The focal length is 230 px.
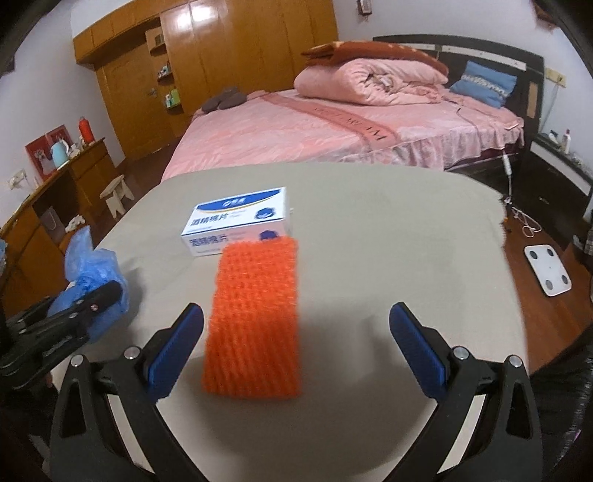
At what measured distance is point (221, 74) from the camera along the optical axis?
2.194m

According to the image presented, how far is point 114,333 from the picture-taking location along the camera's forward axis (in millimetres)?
158

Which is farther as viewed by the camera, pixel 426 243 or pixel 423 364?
pixel 426 243

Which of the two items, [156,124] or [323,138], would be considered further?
[156,124]

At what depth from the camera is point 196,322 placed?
0.099 m

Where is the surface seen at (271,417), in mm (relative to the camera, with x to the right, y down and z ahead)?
(-15, 106, 106)

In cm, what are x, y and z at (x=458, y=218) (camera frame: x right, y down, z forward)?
(17.6, -2.5, 20.1)

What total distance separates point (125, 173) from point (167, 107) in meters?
1.099

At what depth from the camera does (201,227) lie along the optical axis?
0.202 meters

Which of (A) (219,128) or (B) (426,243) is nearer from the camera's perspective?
(B) (426,243)

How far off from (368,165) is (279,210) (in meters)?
0.162

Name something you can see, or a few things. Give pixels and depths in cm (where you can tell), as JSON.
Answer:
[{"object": "white scale", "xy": [549, 269]}, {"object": "pink bed", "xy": [334, 130], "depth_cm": 62.6}, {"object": "orange foam net sleeve", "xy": [256, 319]}, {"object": "low cabinet", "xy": [48, 200]}, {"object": "wooden wardrobe", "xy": [222, 63], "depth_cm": 209.2}]

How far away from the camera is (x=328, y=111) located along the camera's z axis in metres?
0.795

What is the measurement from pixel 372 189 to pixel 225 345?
21.9cm

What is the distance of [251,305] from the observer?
0.156 metres

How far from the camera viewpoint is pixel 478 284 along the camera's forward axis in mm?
144

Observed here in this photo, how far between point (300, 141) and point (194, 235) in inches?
18.94

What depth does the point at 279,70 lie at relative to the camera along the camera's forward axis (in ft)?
7.827
